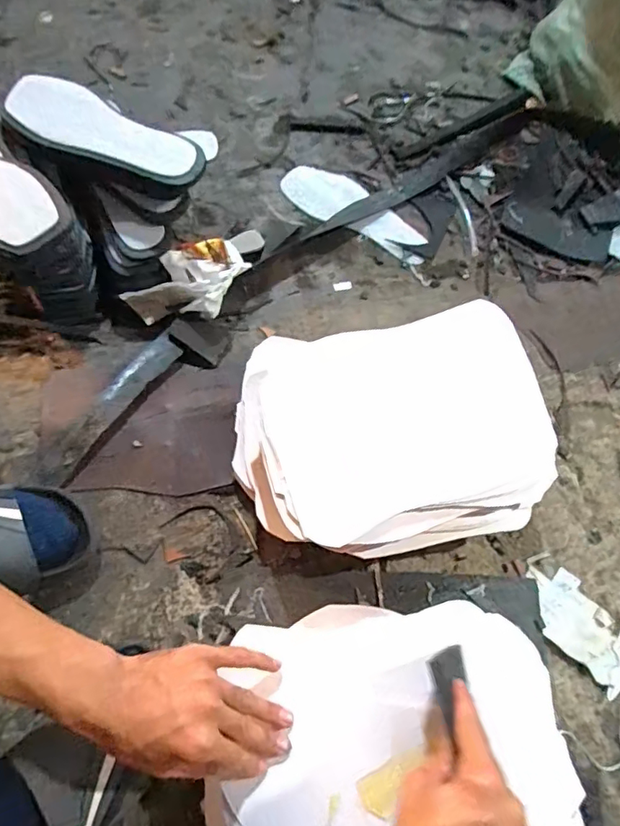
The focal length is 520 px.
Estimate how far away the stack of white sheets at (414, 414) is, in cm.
54.7
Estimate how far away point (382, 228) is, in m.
0.78
